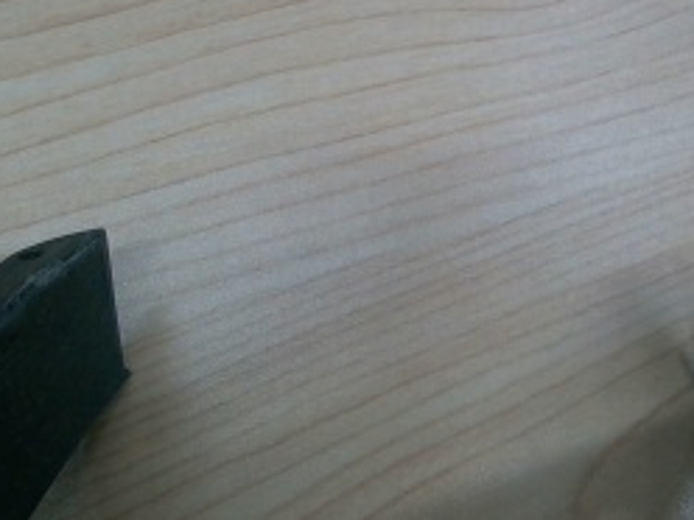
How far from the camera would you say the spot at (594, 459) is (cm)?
approx. 9.4 cm
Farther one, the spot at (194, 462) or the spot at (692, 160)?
the spot at (692, 160)
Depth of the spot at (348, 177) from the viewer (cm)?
approx. 11.3 cm
